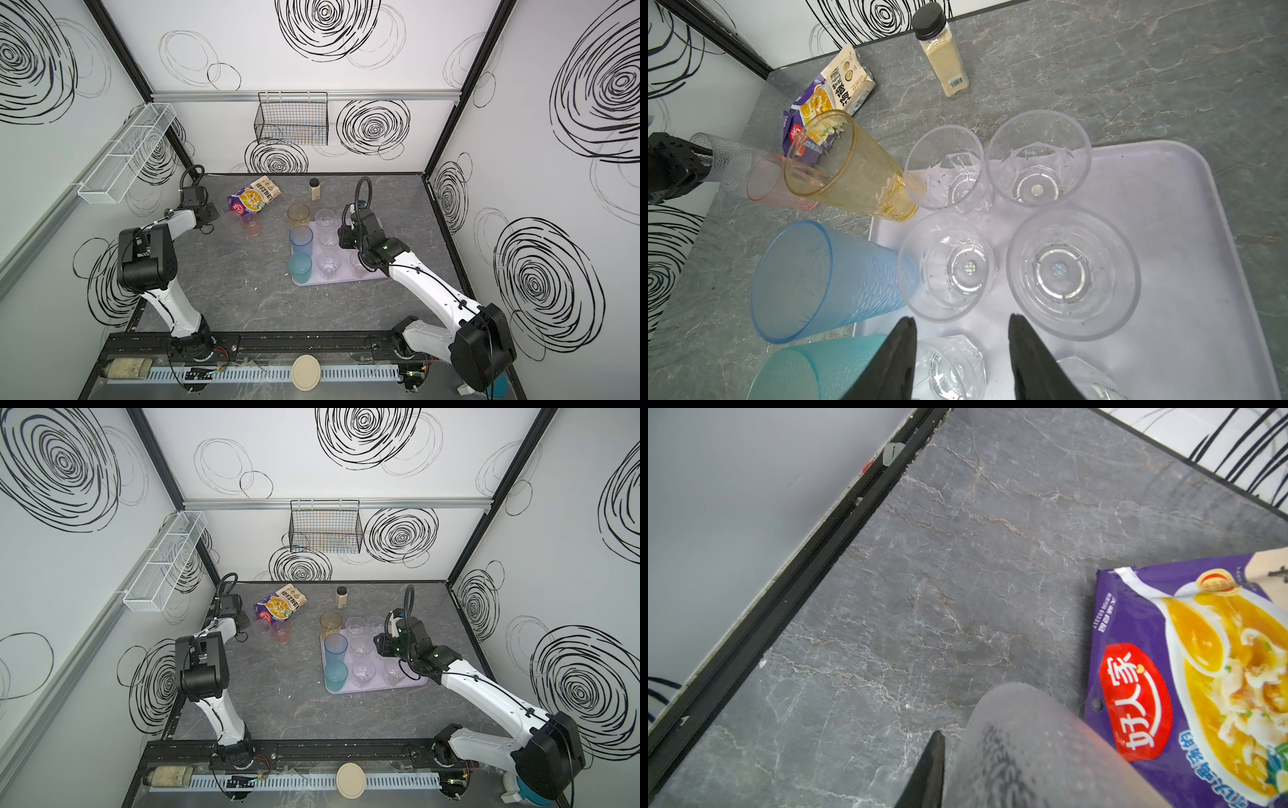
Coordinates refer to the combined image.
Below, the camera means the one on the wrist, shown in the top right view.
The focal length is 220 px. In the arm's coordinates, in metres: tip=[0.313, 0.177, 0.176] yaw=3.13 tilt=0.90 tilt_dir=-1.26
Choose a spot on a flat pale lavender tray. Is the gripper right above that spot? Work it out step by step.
Flat pale lavender tray: pixel (1167, 242)
Going straight down, the gripper lands at: (1015, 304)
Offset right in the picture ≈ 0.145 m
Offset up in the picture ≈ 0.052 m
Picture right, in the arm's axes = (cos(yaw), sin(yaw)) = (cos(3.13), sin(3.13)) = (-1.000, 0.012)
Picture up, in the arm's axes = (-sin(yaw), cos(yaw)) = (-0.012, -1.000)
Move = offset right × picture right + offset up × picture up = 0.145 × (-1.000, 0.012) + 0.052 × (-0.012, -1.000) = (-0.146, -0.050) m
New position = tip + move = (0.313, 0.177) + (-0.146, -0.050) = (0.167, 0.127) m
Distance to move = √((-0.146)² + (-0.050)²) = 0.154 m
Lined up (within 0.02 m)? 0.154 ≥ 0.02, so no
